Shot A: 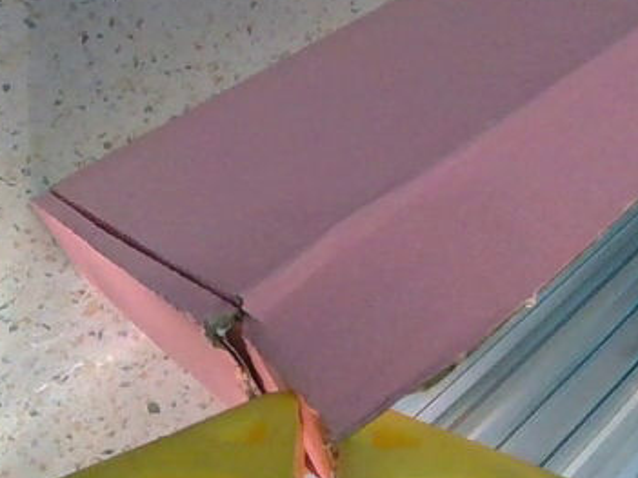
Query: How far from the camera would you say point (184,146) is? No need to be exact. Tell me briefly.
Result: I'd say 18 centimetres.
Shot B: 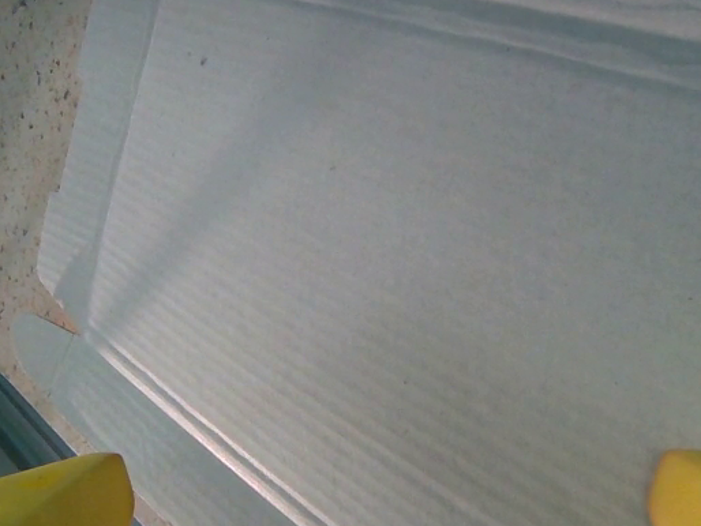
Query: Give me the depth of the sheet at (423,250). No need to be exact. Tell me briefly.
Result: Approximately 12 centimetres.
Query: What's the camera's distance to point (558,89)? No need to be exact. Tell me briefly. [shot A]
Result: The camera is 12 centimetres from point (558,89).
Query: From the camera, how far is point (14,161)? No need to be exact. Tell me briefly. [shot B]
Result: I'd estimate 22 centimetres.
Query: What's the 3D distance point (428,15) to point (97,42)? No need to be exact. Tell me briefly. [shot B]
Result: Estimated: 13 centimetres.
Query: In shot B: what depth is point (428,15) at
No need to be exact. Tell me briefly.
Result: The camera is 12 centimetres from point (428,15).
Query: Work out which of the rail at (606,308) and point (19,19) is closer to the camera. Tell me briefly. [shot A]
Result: Point (19,19) is nearer the lens.
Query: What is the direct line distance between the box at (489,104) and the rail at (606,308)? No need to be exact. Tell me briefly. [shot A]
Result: Roughly 27 centimetres in a straight line.
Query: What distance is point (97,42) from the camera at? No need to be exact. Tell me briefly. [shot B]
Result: Somewhere near 19 centimetres.
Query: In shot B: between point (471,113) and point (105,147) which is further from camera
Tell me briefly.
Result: Point (105,147) is farther.
